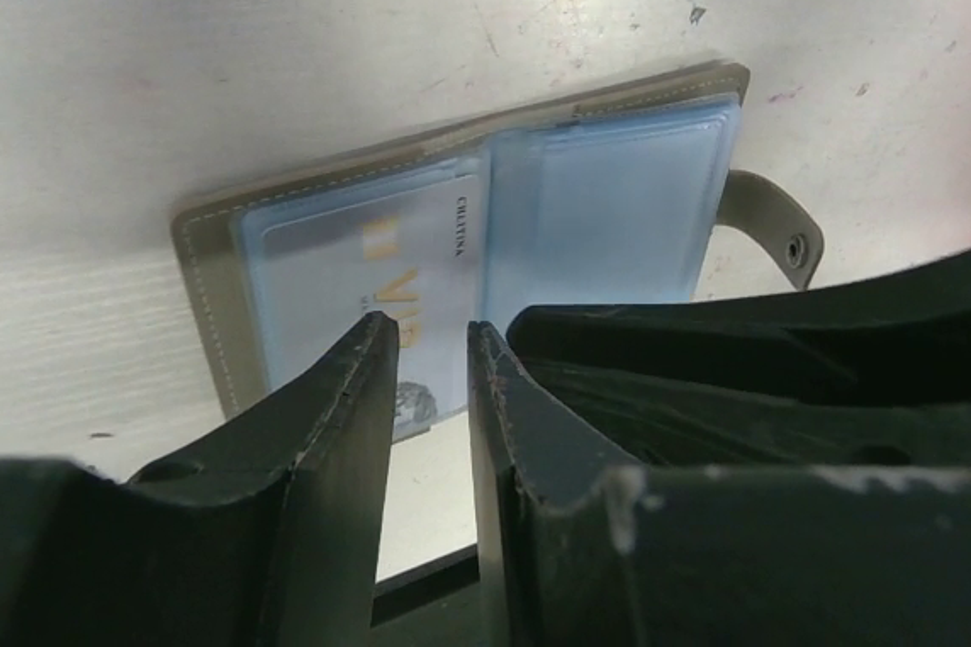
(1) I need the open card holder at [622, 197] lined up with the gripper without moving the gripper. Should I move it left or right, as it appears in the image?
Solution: left
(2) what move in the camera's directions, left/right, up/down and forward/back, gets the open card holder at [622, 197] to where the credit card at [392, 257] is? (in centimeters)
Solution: left: 6.1 / down: 1.6 / back: 2.0
